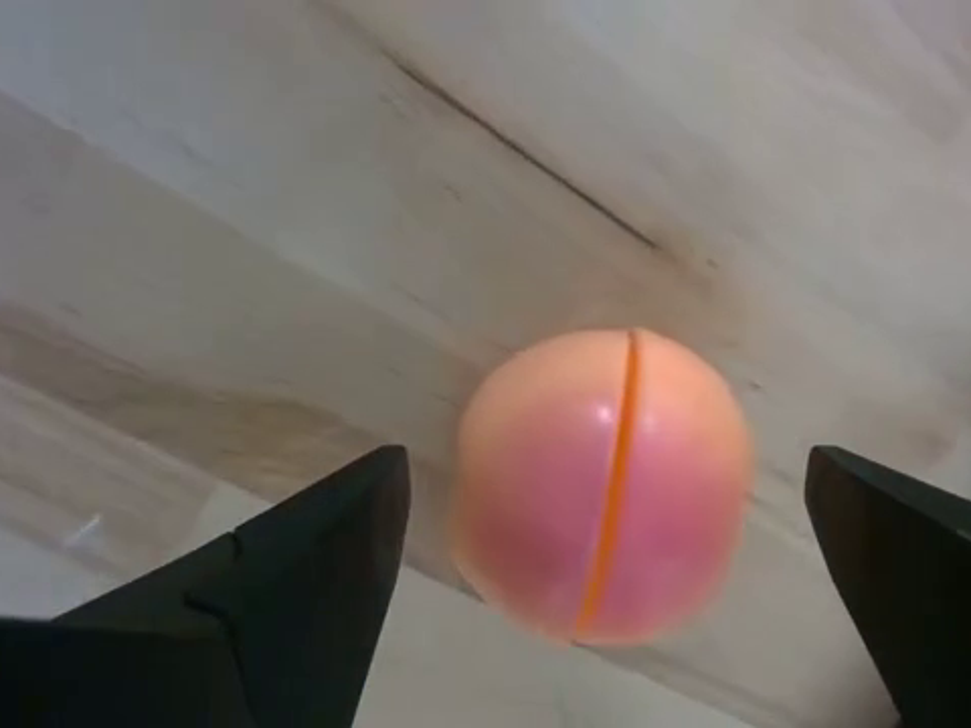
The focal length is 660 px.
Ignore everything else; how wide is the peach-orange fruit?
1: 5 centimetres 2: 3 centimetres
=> 1
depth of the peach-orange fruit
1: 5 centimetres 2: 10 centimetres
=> 2
